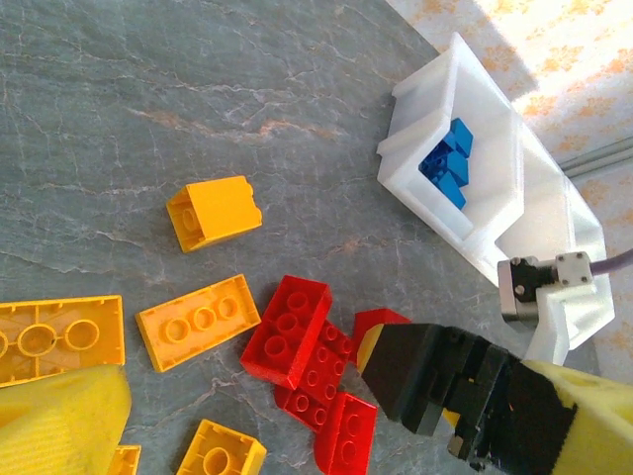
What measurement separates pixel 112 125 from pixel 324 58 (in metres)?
0.22

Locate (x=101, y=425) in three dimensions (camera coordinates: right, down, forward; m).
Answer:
(-0.047, 0.041, 0.086)

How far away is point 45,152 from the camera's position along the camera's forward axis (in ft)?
0.64

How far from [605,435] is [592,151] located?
34.45 inches

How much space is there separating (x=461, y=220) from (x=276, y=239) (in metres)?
0.19

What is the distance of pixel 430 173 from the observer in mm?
397

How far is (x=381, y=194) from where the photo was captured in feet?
1.20

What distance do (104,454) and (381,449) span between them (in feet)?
0.80

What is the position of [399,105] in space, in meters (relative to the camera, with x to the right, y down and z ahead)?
(0.093, -0.142, 0.413)

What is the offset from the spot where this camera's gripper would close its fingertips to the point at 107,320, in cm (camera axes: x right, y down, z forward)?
(-9.4, 0.2, 8.1)

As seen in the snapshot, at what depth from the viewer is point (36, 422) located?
0.07 m

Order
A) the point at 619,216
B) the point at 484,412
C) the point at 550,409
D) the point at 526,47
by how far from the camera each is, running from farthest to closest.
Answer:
1. the point at 619,216
2. the point at 526,47
3. the point at 484,412
4. the point at 550,409

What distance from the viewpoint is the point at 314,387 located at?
0.24 metres

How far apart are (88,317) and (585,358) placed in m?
0.68

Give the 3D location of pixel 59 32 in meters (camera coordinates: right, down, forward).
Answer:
(-0.141, -0.115, 0.215)

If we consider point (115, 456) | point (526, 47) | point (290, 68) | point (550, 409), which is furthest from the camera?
point (526, 47)

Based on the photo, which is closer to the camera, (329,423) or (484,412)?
(484,412)

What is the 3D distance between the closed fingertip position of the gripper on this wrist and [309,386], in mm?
151

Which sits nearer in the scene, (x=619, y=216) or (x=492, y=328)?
(x=492, y=328)

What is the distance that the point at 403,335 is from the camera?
22.8cm

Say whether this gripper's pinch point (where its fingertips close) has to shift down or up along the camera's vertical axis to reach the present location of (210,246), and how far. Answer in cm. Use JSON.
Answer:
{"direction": "up", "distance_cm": 2.9}

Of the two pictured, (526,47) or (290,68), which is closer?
(290,68)

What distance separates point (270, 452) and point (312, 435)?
0.106 feet

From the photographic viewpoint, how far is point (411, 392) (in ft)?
0.70

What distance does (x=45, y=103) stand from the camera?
201mm

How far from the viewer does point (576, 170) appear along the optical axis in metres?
0.77

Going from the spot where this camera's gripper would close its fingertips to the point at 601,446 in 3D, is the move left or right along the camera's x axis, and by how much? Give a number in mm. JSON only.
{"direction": "right", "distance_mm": 46}
